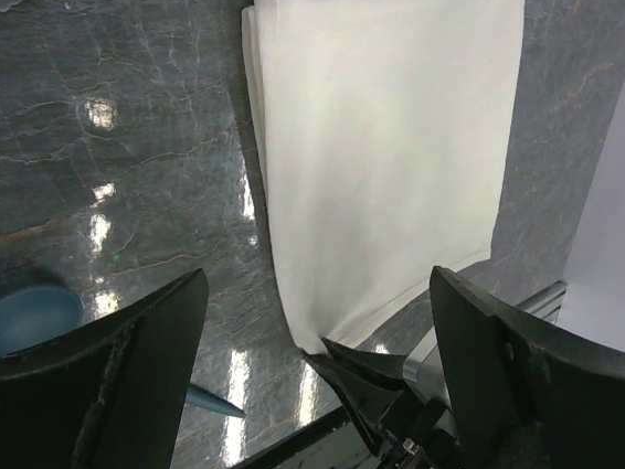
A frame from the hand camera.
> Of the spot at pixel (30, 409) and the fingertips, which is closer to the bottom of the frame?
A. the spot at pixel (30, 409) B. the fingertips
A.
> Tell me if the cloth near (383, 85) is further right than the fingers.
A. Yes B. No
A.
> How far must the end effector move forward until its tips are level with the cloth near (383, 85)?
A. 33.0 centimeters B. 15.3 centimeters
B.
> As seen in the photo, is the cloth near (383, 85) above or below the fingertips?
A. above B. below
A.
